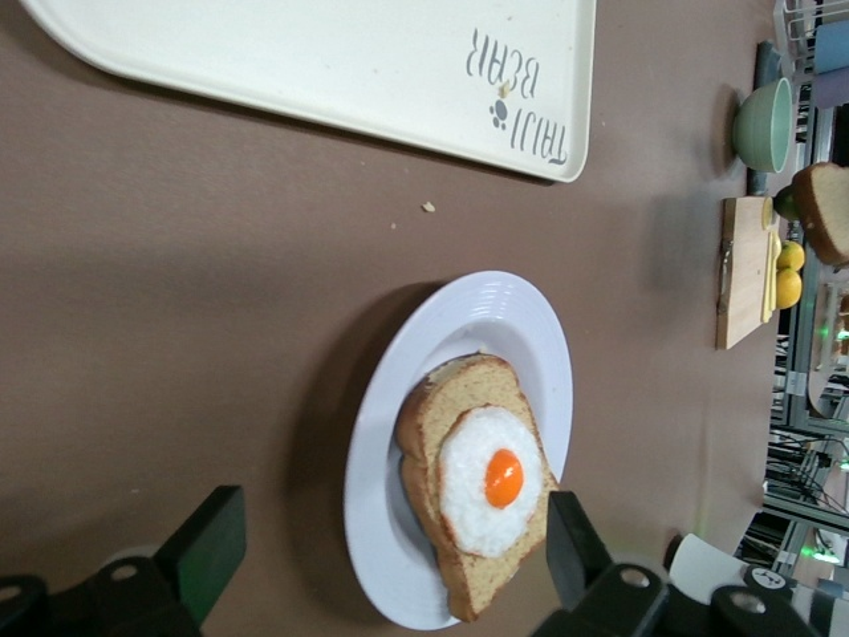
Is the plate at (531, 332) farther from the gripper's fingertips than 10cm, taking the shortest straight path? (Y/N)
Y
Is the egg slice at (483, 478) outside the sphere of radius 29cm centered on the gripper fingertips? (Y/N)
N
